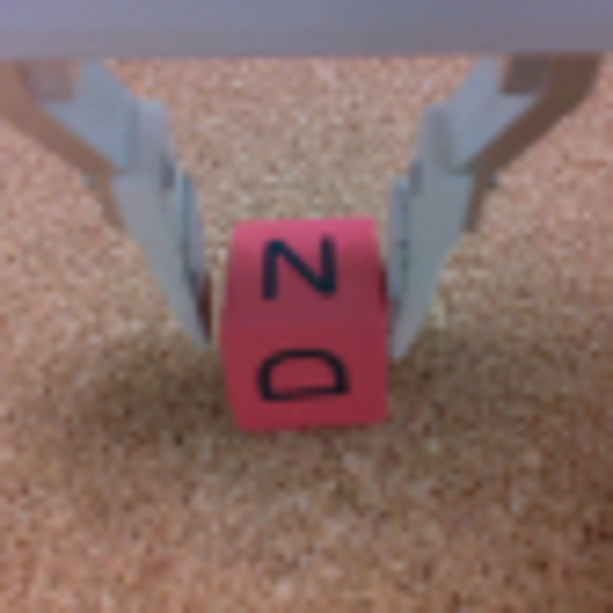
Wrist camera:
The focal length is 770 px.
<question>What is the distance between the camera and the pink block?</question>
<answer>164 millimetres</answer>
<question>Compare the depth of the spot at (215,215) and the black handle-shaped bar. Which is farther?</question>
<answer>not found</answer>
